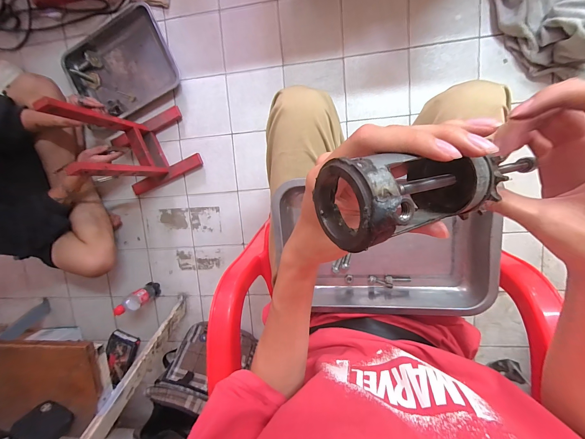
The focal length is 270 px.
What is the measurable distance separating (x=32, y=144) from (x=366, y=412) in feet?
4.639

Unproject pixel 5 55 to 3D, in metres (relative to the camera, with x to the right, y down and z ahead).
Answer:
(-1.323, -0.754, 1.232)

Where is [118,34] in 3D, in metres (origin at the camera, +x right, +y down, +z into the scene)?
(-0.681, -0.722, 1.046)

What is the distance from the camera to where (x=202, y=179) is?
41.51 inches

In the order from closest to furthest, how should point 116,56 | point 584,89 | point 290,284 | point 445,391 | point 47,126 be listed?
point 584,89, point 290,284, point 445,391, point 47,126, point 116,56

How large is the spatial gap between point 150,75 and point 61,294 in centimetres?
115.9

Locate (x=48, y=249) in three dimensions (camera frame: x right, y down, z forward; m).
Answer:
(-0.917, 0.112, 1.004)

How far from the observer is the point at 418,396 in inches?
11.27

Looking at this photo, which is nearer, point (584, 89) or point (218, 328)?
point (584, 89)

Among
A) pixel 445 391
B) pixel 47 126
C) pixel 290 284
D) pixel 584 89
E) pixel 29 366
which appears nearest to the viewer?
pixel 584 89

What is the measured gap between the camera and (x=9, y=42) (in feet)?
4.056

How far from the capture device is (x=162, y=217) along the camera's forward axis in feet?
3.636

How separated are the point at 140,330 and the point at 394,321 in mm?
1269

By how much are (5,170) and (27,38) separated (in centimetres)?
76.1

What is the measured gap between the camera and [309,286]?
0.853 feet

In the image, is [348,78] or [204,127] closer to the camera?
[348,78]

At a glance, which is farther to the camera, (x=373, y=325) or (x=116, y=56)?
(x=116, y=56)

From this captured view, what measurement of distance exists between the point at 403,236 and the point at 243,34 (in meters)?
0.950

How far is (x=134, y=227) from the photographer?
1.154m

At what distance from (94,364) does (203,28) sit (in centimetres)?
115.7

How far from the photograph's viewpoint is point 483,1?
2.755ft

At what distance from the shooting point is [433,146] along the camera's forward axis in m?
0.135

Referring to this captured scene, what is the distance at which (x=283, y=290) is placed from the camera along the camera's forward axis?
0.847 feet
